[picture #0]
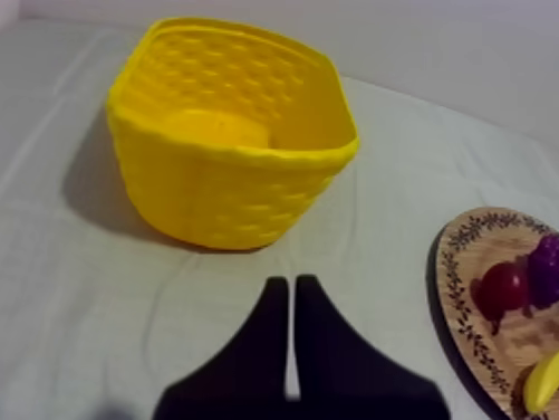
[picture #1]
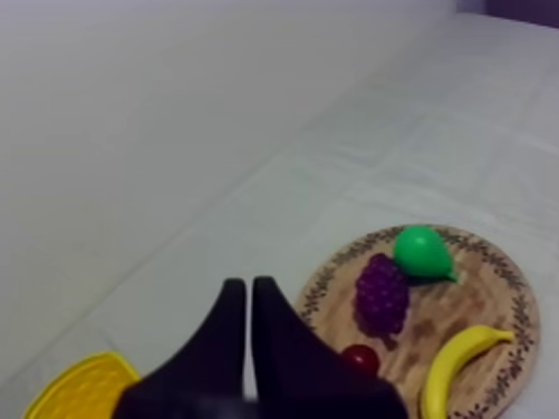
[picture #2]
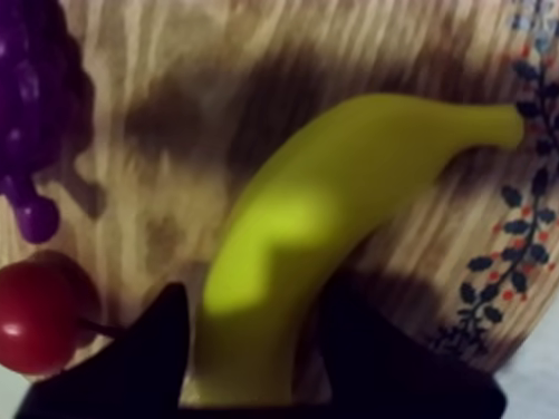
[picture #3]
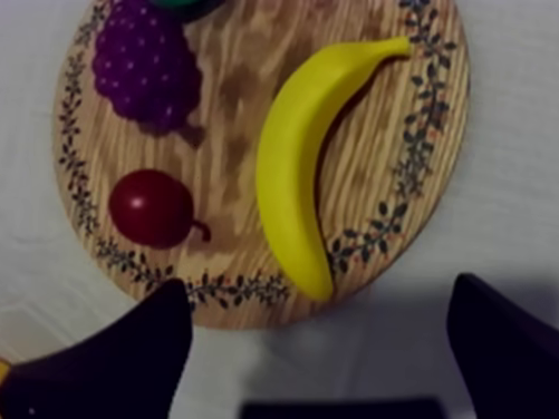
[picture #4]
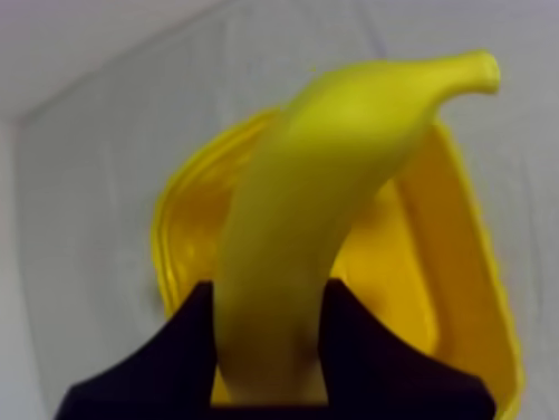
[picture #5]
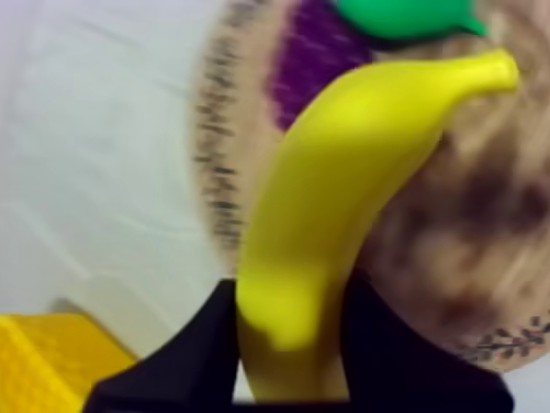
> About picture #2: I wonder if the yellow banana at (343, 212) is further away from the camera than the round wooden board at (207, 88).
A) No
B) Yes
A)
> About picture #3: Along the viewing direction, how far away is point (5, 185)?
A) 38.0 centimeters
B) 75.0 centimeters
A)
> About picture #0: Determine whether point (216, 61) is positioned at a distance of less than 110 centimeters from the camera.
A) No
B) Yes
B)
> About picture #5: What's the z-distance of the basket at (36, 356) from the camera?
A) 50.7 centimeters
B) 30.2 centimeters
B)
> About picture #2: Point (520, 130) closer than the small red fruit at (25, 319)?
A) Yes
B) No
A)
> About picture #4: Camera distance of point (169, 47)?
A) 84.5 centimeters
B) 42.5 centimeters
B)
